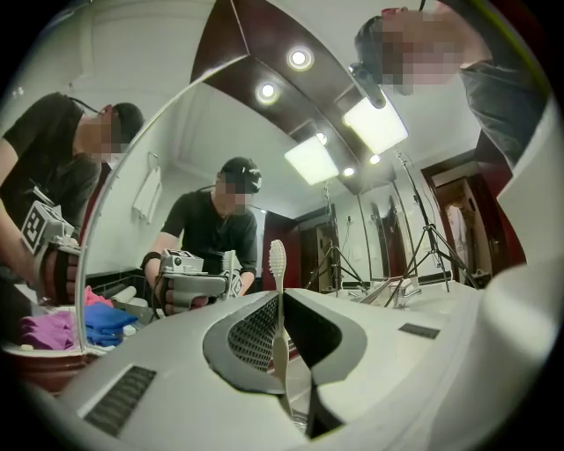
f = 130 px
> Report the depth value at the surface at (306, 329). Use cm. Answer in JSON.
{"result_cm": 6.8}
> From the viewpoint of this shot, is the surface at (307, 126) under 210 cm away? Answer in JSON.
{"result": true}
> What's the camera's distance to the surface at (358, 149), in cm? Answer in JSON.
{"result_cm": 95.0}
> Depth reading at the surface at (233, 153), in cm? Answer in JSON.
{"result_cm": 130.9}
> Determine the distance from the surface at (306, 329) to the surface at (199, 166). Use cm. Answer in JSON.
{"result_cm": 189.9}
